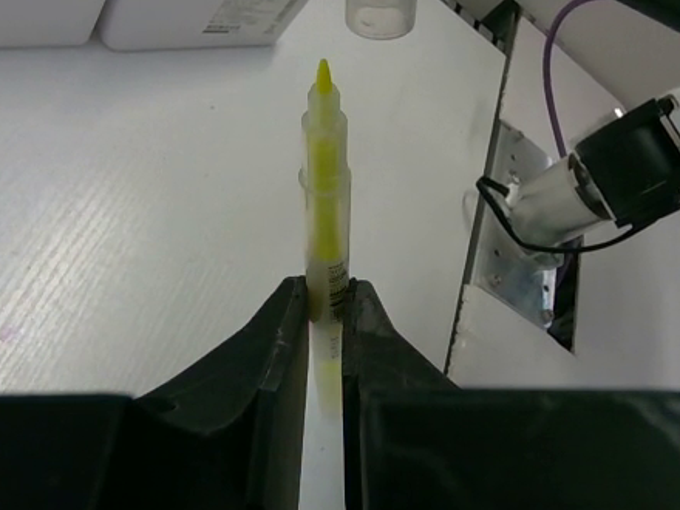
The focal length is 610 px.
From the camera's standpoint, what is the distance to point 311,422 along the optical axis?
0.372 metres

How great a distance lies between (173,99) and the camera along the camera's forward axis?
40.4cm

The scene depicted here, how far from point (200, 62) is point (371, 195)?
6.34 inches

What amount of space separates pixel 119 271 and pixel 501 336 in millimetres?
297

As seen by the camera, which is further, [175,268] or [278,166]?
[278,166]

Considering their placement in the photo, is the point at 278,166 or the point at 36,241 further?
the point at 278,166

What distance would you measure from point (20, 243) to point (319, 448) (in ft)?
0.669

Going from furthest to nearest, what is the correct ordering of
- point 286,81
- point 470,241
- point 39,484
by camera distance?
point 470,241
point 286,81
point 39,484

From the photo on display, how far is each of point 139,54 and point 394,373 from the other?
377mm

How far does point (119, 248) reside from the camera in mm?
346

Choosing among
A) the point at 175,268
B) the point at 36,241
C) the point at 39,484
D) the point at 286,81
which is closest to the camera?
the point at 39,484

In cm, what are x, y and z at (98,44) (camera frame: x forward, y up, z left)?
(38.8, 13.8, 15.8)

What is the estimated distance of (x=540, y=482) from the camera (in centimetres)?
3.2

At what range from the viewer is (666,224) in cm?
72.0

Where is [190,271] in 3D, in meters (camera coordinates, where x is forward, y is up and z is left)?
(0.365, -0.010, 0.090)

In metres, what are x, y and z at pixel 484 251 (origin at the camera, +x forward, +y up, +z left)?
(0.515, 0.004, -0.123)

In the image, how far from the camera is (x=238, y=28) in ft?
1.404

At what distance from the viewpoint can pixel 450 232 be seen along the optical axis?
50.6 cm

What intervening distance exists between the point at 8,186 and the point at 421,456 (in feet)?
1.143

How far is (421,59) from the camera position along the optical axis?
57.9 cm

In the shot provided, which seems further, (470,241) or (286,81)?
(470,241)

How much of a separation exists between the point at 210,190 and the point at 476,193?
25.7 cm

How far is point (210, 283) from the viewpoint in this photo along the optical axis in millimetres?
369
